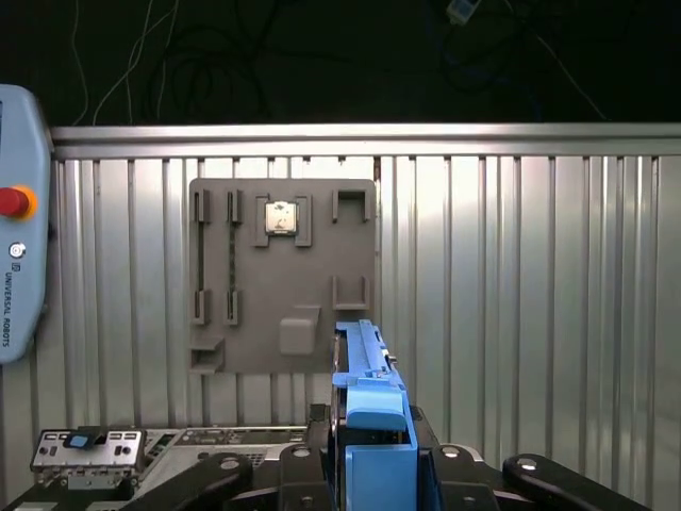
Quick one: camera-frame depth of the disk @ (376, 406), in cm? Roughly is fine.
around 13 centimetres

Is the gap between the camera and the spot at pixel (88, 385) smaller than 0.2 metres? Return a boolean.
false

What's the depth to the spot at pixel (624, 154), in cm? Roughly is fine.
around 48 centimetres

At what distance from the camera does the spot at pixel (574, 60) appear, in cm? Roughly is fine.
around 130 centimetres

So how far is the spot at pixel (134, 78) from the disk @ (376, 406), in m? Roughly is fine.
around 1.47 metres

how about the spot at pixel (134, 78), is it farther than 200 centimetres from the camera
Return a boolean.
false

